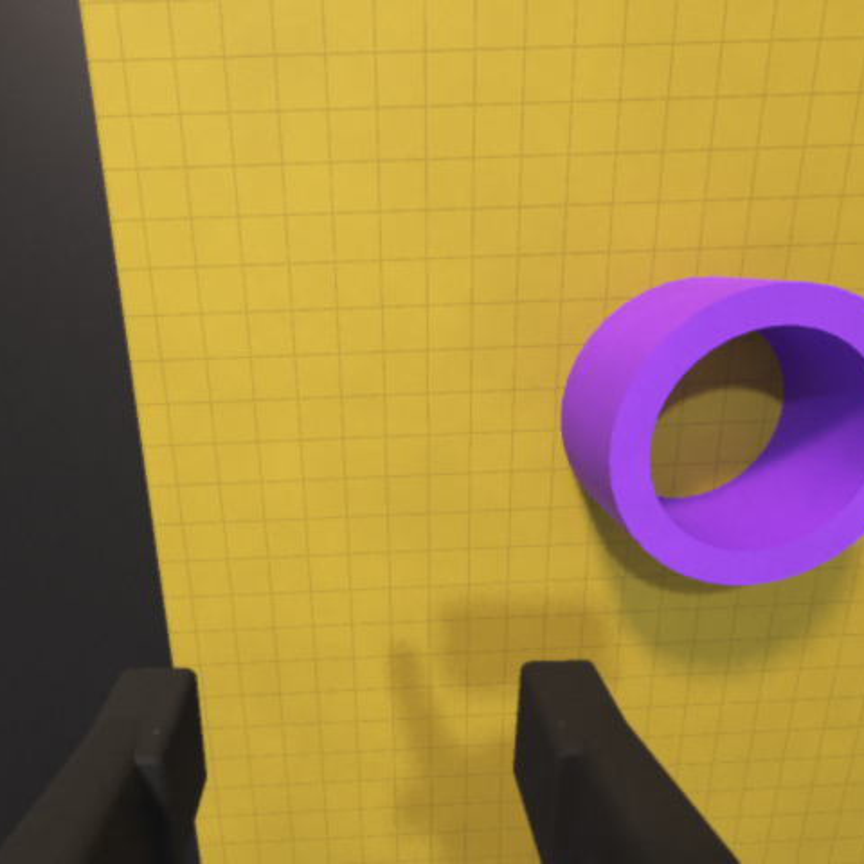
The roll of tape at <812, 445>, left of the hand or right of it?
Right

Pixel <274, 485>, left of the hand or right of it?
Left

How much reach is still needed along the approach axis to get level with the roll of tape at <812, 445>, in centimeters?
Approximately 14.5cm

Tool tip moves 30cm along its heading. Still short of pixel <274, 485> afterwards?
No

